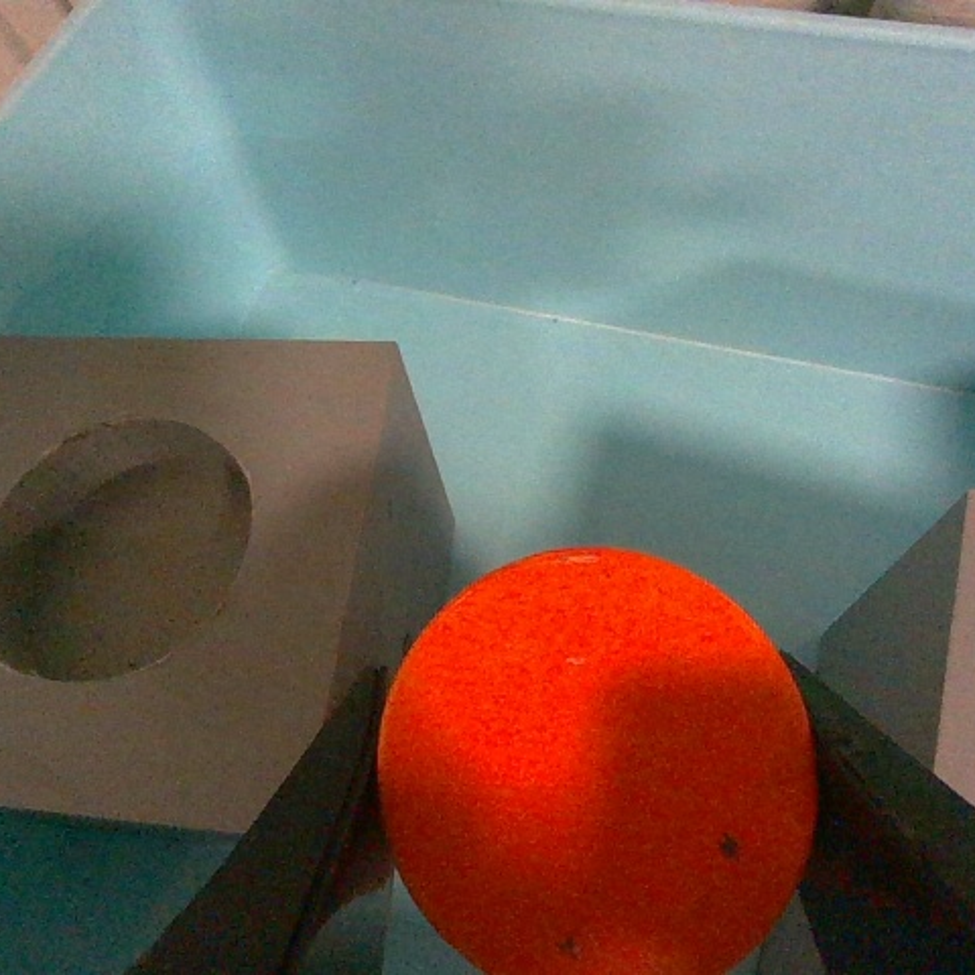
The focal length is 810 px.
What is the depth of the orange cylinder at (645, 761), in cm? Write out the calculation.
Real size: about 4.4 cm
Edges: (378, 761), (813, 761)
Apparent size = 813 - 378 = 435 px
Depth = focal length * real size / apparent size = 810 * 4.4 / 435 = 8.2 cm
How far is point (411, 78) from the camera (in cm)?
20.7
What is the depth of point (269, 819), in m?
0.072
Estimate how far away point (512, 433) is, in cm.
24.8
